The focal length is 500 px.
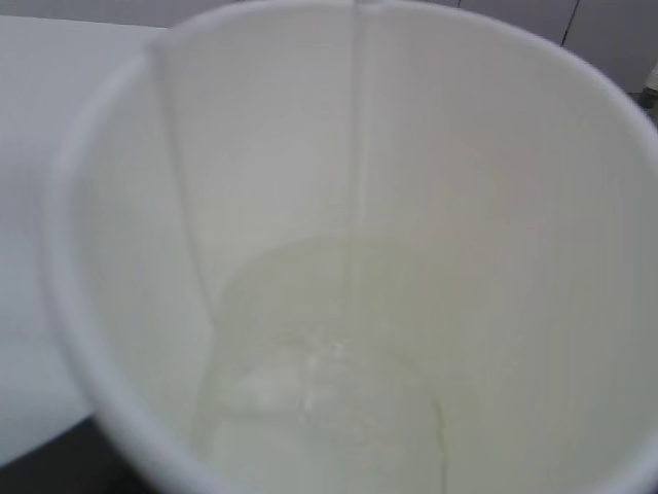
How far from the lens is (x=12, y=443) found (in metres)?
0.190

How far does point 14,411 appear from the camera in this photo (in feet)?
0.653

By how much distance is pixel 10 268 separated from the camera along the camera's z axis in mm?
250

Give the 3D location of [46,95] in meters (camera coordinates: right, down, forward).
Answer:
(-0.201, -0.096, 0.364)

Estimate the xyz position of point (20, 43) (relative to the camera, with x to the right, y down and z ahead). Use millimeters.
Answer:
(-254, -153, 418)

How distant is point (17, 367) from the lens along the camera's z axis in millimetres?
212

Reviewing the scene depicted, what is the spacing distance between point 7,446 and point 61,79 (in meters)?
0.285

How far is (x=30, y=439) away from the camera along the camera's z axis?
0.191 metres

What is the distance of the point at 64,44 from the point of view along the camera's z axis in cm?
42.3

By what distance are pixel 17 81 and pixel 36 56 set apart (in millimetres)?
43

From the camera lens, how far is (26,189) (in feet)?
0.957

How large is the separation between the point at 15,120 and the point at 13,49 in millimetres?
111

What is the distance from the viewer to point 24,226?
27.1 centimetres

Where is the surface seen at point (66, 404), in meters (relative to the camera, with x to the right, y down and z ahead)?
(-0.104, 0.069, 0.203)

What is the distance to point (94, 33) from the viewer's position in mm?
443
